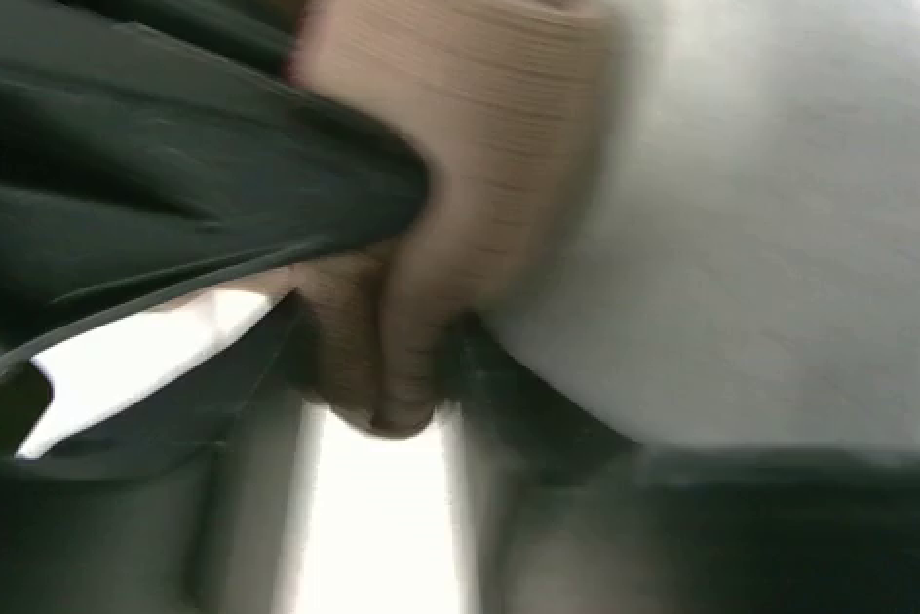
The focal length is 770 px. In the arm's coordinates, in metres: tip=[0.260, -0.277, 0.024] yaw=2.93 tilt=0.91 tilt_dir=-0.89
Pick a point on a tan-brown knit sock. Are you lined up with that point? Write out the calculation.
Tan-brown knit sock: at (480, 61)
Going straight down, the gripper lands at: (426, 281)
Error right in the image ≈ 0.030 m
Error up in the image ≈ 0.051 m
Image right, in the arm's axes = (cos(yaw), sin(yaw)) = (cos(2.93), sin(2.93)) = (-0.978, 0.210)
Image up, in the arm's axes = (-sin(yaw), cos(yaw)) = (-0.210, -0.978)
Move = error right * image right + error up * image up = 0.030 * (-0.978, 0.210) + 0.051 * (-0.210, -0.978) = (-0.040, -0.044) m
Goal = tip + move = (0.260, -0.277) + (-0.040, -0.044) = (0.220, -0.321) m
Length of the move = sqrt((-0.040)^2 + (-0.044)^2) = 0.059 m
Lined up (within 0.02 m)? 0.059 >= 0.02, so no
